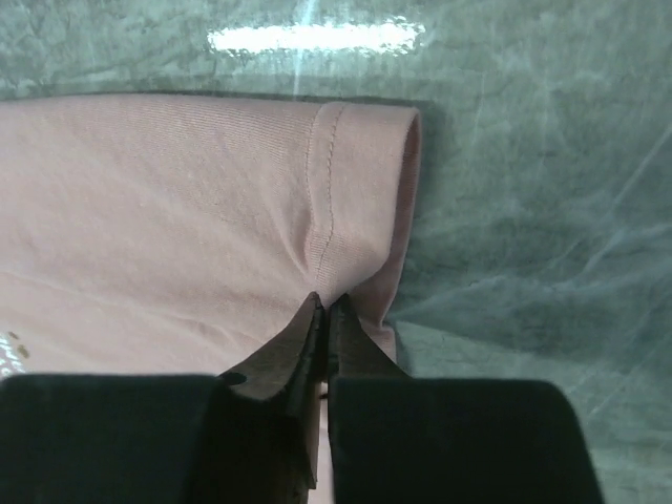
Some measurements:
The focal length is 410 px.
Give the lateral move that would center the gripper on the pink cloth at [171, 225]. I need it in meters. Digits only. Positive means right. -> -0.065
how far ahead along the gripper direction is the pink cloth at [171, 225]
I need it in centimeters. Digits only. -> 3.2
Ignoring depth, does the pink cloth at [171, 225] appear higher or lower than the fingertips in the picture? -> higher
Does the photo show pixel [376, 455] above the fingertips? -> no
